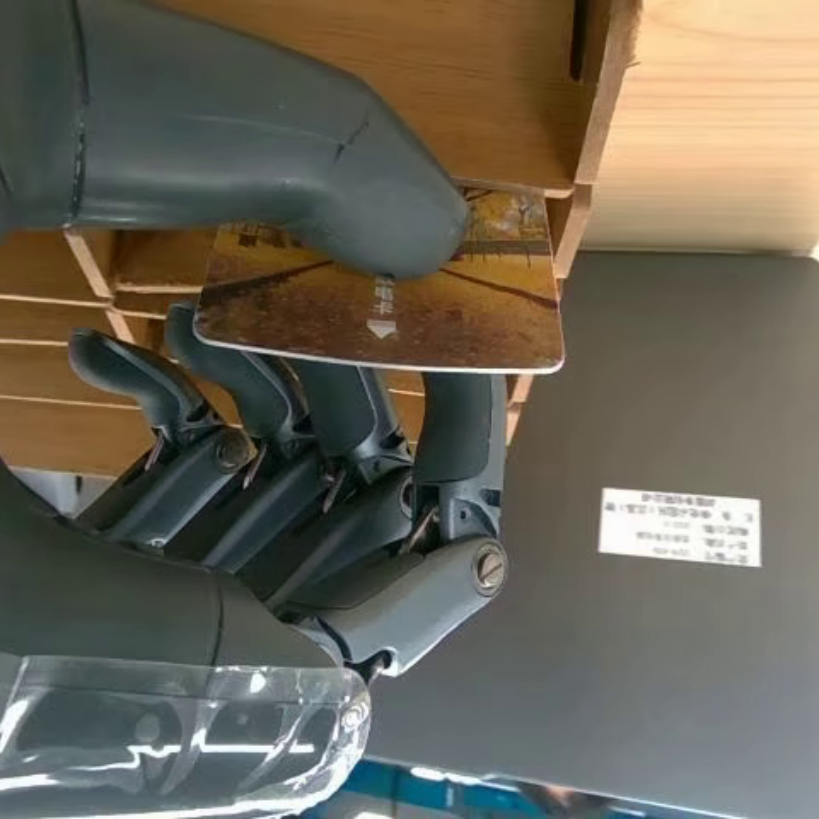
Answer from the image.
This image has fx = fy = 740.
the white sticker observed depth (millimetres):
315
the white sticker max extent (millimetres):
65
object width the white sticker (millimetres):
28
